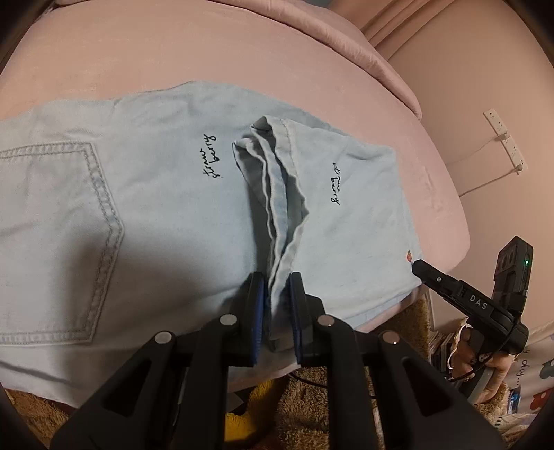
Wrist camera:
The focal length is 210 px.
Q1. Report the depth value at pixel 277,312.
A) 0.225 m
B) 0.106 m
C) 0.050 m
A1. B

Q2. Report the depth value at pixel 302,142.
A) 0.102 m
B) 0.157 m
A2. B

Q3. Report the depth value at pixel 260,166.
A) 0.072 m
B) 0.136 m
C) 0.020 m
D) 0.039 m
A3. B

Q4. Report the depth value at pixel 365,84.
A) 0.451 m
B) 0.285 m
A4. A

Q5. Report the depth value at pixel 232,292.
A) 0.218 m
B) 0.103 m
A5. B

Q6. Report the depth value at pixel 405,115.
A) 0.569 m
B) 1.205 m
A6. A

